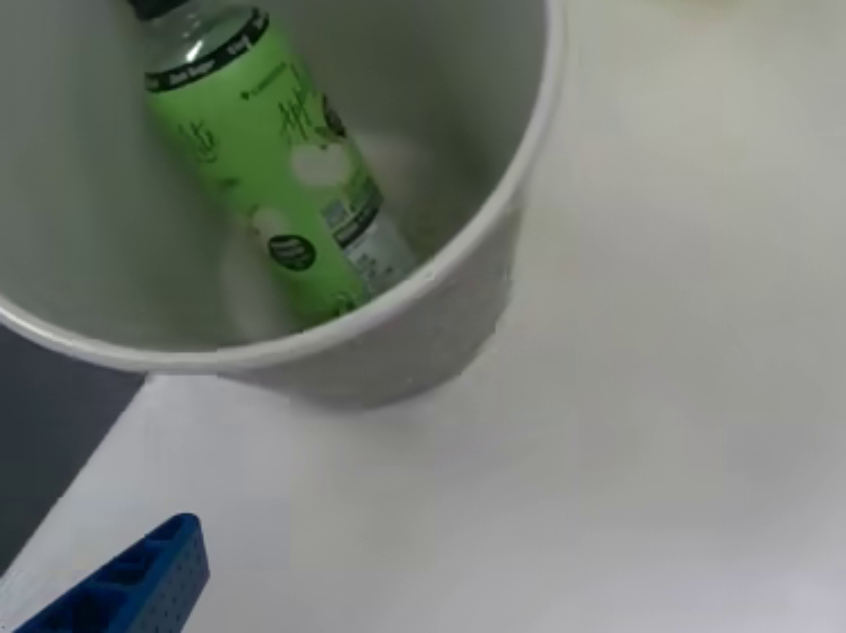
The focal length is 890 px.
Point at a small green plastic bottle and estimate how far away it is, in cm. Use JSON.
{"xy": [236, 96], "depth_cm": 33.2}
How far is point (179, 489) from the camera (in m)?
0.454
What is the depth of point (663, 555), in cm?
44.4
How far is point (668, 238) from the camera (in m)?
0.492
